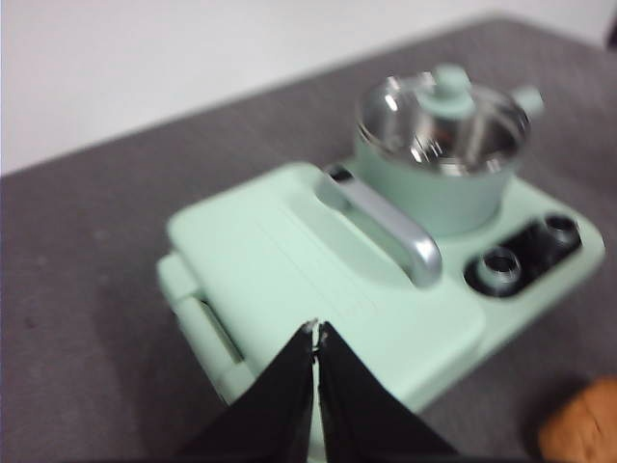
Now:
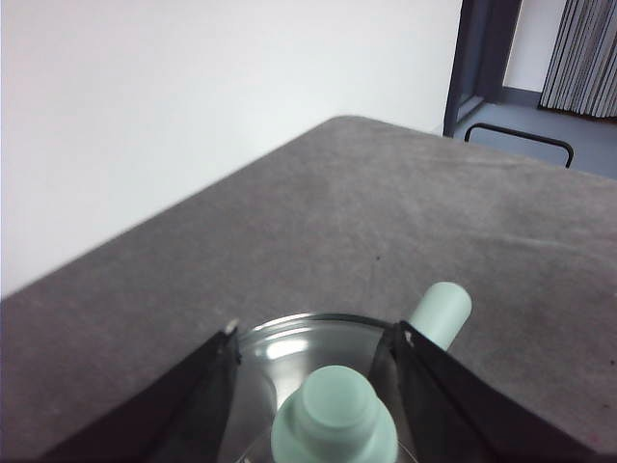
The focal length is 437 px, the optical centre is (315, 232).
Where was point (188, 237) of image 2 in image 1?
[355, 75]
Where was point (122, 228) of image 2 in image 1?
[312, 64]
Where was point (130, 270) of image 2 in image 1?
[317, 88]
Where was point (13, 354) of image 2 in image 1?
[253, 118]
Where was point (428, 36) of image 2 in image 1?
out of view
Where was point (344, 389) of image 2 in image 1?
[453, 73]
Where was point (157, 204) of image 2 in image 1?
[336, 52]
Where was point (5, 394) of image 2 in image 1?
[251, 134]
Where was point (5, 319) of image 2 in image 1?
[246, 102]
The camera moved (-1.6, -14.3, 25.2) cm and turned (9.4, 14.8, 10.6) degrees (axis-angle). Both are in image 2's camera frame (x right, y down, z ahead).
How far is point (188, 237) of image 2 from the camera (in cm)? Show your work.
Same point in image 1: (355, 75)
Lens distortion: small
With the camera's turn undone = (355, 75) rotated by (-9.4, -14.8, -10.6) degrees = (220, 156)
Disparity in y = 156 − 237 = -81 px
Pixels from centre = 156 − 232 = -76 px
Depth = (focal length × move down − pixels from centre × move ahead) ÷ disparity = (437 × (-14.3) − (-76) × 25.2) ÷ (-81) = (-6249.1 − (-1915.2)) ÷ (-81) = -4333.9 ÷ (-81) = 53.5 cm
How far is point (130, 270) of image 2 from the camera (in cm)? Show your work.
Same point in image 1: (317, 88)
Lens distortion: small
With the camera's turn undone = (317, 88) rotated by (-9.4, -14.8, -10.6) degrees = (184, 173)
Disparity in y = 173 − 270 = -97 px
Pixels from centre = 173 − 232 = -59 px
Depth = (focal length × move down − pixels from centre × move ahead) ÷ disparity = (437 × (-14.3) − (-59) × 25.2) ÷ (-97) = (-6249.1 − (-1486.8)) ÷ (-97) = -4762.3 ÷ (-97) = 49.1 cm
